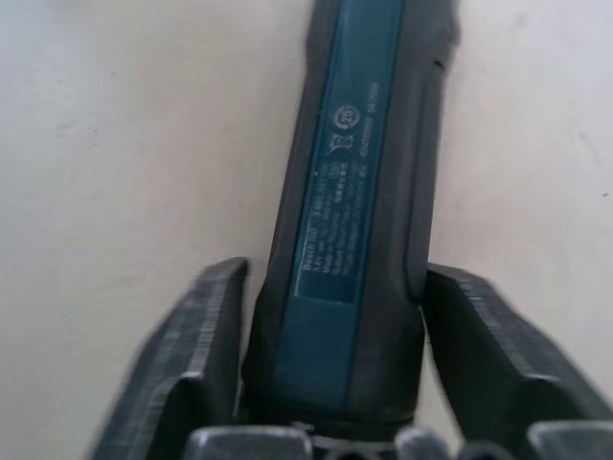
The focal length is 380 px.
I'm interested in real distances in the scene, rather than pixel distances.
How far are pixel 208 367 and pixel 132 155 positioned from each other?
8.5cm

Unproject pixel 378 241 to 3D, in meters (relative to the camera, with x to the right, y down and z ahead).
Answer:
(0.014, 0.003, 0.076)

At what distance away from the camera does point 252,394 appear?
0.076 meters

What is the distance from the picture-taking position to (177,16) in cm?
12.8

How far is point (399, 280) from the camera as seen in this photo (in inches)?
3.03

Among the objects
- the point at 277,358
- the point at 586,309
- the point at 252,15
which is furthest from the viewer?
the point at 252,15

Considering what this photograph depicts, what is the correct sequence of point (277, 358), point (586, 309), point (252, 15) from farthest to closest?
point (252, 15) > point (586, 309) > point (277, 358)

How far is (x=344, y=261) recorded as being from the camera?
7.5 centimetres

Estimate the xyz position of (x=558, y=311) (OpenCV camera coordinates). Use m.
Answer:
(0.066, 0.022, 0.098)

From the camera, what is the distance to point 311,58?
9.3cm

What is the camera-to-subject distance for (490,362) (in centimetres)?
6.5

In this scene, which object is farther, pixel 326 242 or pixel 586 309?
pixel 586 309

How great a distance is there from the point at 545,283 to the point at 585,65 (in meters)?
0.067

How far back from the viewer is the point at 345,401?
7.1cm

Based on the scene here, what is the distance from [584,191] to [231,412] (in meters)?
0.108

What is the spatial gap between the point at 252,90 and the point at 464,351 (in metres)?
0.095

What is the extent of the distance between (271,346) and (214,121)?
0.247 ft

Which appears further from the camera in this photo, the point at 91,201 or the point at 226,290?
the point at 91,201

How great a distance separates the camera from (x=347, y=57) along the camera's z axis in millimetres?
84

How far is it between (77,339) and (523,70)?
6.07 inches

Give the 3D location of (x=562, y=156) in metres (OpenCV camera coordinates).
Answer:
(0.072, -0.020, 0.106)

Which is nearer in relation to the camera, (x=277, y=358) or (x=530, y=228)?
(x=277, y=358)

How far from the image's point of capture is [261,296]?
8.3cm
